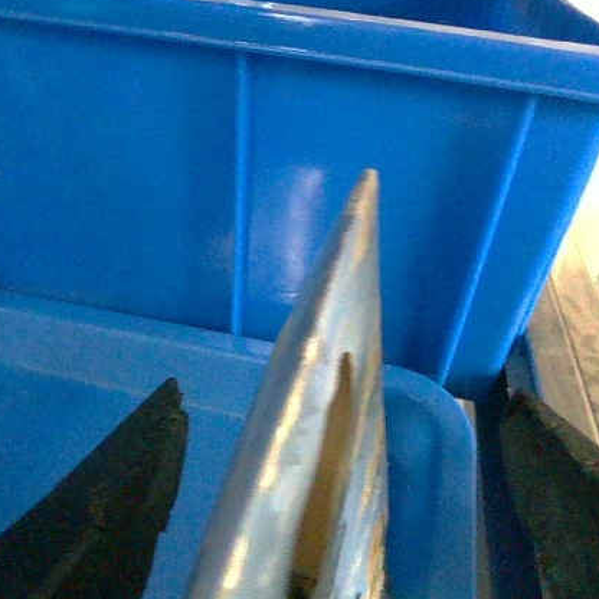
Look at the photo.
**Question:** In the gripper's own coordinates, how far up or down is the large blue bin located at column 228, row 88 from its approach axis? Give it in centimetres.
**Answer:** Move the gripper 2.2 cm up.

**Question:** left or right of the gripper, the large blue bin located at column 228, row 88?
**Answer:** Confirmed: left.

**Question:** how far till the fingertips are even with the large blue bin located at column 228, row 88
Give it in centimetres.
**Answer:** Approximately 13.4 cm.

